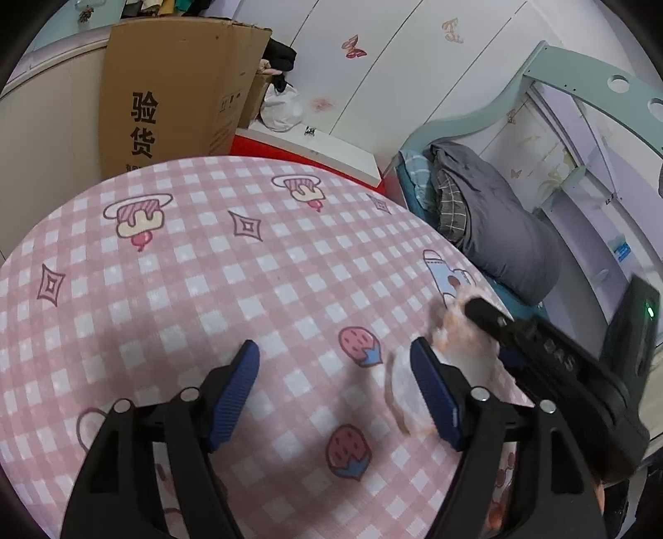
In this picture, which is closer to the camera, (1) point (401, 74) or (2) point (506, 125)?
(1) point (401, 74)

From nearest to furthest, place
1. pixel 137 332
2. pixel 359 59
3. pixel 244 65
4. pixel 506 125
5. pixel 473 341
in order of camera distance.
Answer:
pixel 137 332
pixel 473 341
pixel 244 65
pixel 359 59
pixel 506 125

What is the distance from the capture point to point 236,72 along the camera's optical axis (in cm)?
49.6

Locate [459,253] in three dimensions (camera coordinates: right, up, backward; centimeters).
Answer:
(16.2, 3.1, -30.1)

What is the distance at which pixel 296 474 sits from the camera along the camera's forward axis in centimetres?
9.3

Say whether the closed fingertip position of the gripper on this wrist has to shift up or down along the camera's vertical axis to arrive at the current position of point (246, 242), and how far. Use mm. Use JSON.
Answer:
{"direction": "up", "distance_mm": 57}

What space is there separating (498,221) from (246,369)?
102.6cm

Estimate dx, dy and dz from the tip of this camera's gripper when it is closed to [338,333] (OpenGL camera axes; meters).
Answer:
(0.003, 0.001, -0.022)

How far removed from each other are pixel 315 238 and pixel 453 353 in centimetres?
12.9

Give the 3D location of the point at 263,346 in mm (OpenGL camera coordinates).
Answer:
(-37, -36, -126)

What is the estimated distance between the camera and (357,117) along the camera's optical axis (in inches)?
44.35

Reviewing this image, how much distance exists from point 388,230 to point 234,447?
22.5 cm

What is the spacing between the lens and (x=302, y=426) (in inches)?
4.34

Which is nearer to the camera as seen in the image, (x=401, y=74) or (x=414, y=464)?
(x=414, y=464)

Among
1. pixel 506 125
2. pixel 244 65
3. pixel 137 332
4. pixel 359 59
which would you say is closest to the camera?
pixel 137 332

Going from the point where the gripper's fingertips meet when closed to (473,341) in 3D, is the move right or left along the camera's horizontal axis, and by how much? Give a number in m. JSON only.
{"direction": "right", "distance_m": 0.090}

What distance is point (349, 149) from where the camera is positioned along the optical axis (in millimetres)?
1188

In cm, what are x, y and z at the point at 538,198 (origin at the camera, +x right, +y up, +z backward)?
(148.5, 56.7, -134.2)

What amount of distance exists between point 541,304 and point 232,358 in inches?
69.17

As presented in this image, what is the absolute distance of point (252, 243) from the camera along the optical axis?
16.2cm

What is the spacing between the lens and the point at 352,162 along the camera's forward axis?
3.540ft

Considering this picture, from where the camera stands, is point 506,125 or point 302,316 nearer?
point 302,316

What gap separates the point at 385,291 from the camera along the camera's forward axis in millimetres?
193

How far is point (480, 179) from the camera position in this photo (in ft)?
3.157

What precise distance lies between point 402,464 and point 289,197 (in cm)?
21.4

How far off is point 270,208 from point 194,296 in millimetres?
95

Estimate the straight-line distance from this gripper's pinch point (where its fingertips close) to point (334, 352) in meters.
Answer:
0.016
